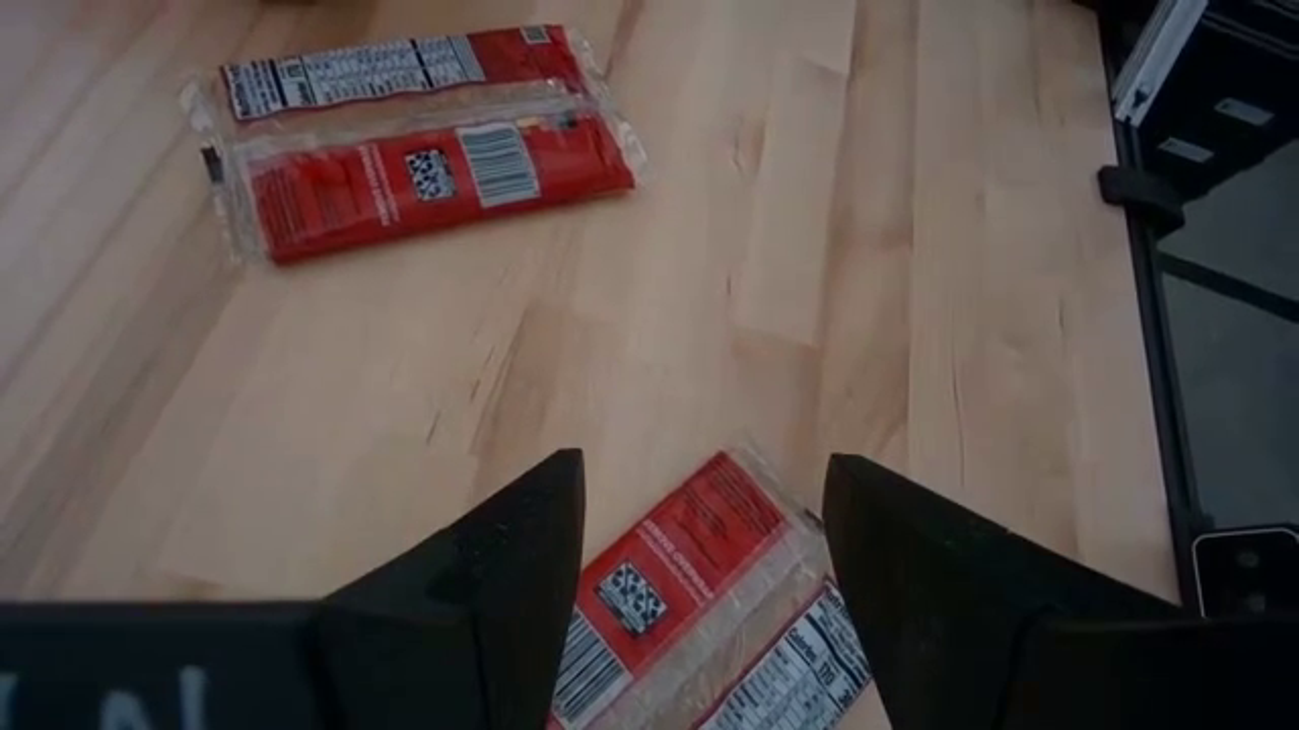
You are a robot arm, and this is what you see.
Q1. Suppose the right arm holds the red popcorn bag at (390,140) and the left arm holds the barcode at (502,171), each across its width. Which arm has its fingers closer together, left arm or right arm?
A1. Left arm

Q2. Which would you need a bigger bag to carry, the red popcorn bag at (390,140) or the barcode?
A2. The red popcorn bag

